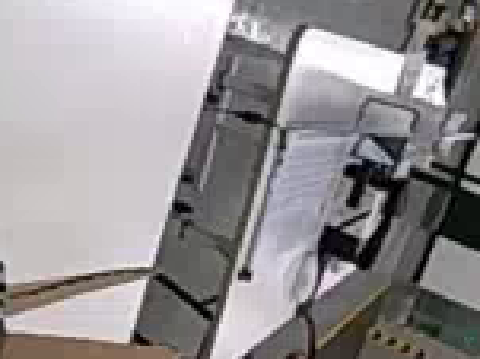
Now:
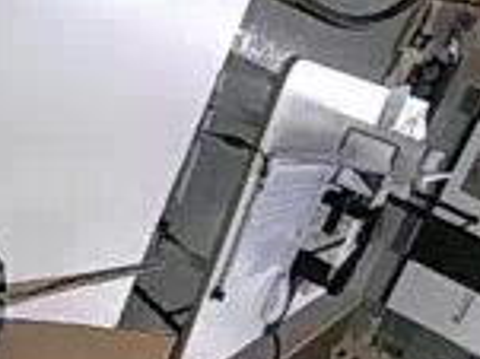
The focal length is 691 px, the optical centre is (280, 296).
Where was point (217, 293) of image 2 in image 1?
[245, 273]
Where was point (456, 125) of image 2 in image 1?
[476, 96]
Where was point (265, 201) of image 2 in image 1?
[286, 176]
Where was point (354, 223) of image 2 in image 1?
[378, 195]
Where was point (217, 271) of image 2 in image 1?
[243, 250]
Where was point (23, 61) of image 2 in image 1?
[20, 22]
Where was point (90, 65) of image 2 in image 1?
[90, 26]
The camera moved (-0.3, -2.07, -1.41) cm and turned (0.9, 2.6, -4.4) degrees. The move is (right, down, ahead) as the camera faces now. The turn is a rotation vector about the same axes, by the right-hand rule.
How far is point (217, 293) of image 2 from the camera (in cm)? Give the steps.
Match in image 1: (245, 273)
Lens distortion: small
Without the rotation = (245, 273) rotated by (-0.9, -2.6, 4.4) degrees = (215, 280)
Disparity in y = 280 - 293 = -13 px
Pixels from centre = 280 - 296 = -16 px
Depth = (focal length * move down - pixels from centre * move ahead) / disparity = (691 * (-2.07) - (-16) * (-1.41)) / (-13) = (-1430.37 - 22.56) / (-13) = -1452.93 / (-13) = 111.8 cm
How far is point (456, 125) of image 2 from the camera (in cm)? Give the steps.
Match in image 1: (476, 96)
Lens distortion: small
Without the rotation = (476, 96) rotated by (-0.9, -2.6, 4.4) degrees = (456, 124)
Disparity in y = 124 - 125 = -1 px, too small to triangulate
Estimated depth ≈ 920.0 cm
